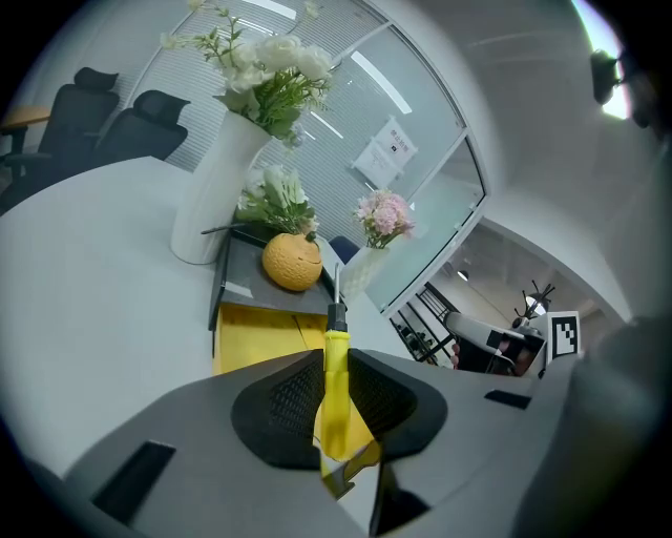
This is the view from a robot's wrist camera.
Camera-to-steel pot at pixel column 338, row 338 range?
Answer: not in the image
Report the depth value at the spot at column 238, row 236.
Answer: around 249 mm
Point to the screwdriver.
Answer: column 333, row 367
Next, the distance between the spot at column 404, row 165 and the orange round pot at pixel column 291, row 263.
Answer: around 1319 mm
